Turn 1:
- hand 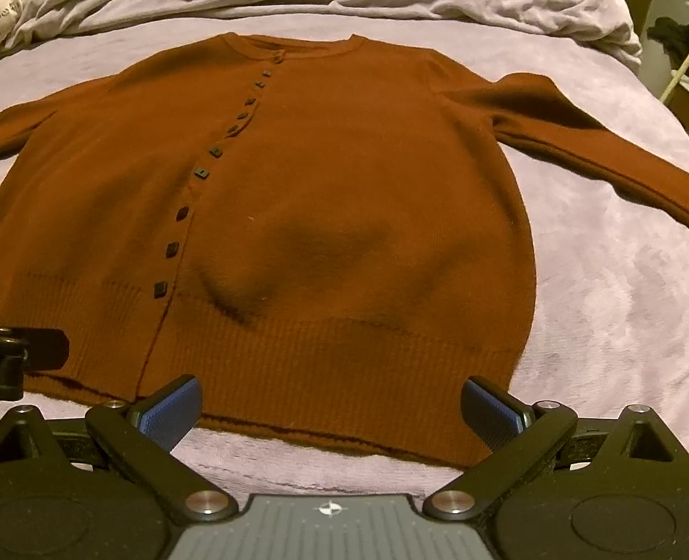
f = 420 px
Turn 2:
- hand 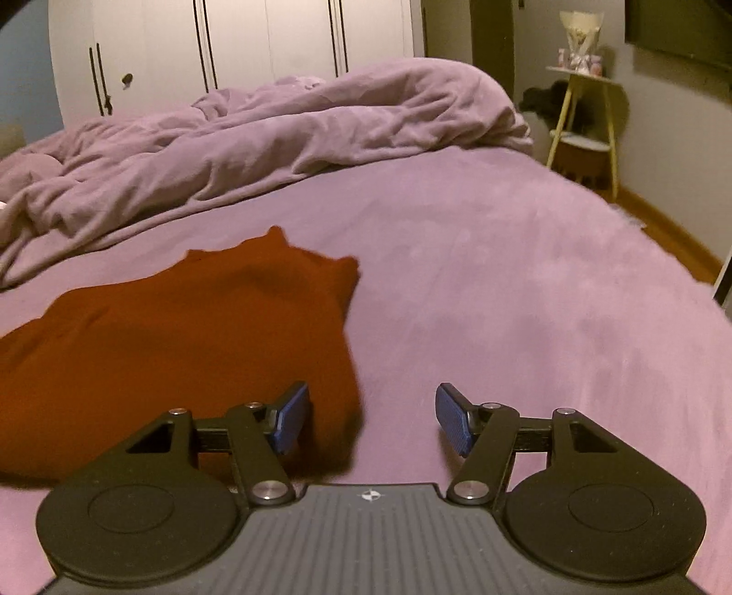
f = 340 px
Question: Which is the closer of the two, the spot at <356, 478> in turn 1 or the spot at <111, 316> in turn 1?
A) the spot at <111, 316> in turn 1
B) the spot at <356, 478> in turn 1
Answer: B

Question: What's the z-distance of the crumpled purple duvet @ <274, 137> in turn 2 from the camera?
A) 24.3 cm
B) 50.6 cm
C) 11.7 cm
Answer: B

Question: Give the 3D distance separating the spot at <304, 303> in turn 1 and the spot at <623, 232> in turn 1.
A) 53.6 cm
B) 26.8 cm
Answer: B

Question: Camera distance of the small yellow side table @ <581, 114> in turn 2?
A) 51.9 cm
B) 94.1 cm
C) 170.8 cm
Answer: C

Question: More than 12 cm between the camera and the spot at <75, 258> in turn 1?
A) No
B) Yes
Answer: B

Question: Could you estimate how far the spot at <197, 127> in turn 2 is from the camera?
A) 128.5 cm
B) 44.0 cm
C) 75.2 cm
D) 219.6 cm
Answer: C

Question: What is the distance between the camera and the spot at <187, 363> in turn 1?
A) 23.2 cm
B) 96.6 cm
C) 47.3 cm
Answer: A

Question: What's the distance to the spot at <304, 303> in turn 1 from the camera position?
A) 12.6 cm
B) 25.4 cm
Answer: B

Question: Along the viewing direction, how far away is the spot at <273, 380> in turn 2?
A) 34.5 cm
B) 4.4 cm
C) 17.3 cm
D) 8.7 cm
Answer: C

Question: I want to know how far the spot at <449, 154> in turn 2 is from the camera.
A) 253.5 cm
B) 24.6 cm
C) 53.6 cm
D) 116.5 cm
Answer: C

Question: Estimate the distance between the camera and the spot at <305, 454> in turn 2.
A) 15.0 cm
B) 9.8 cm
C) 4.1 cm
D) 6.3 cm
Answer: A

